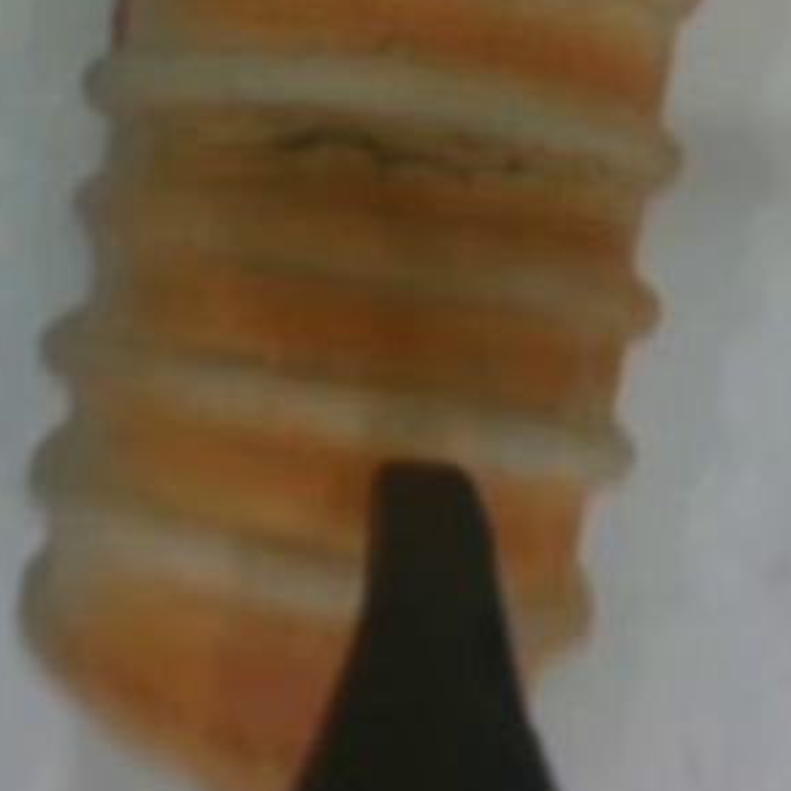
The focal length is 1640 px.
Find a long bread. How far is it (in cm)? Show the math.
Location: (402, 134)
Endpoints: (102, 109), (656, 193)
Span in the image = √((656 - 102)² + (193 - 109)²) = 560 px
Real span ≈ 5.9 cm
Distance from the camera = focal length × real span / span in the image = 1640 × 5.9 / 560 = 17.3 cm
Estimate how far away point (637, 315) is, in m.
0.172
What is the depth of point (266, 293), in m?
0.161
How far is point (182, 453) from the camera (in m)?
0.161
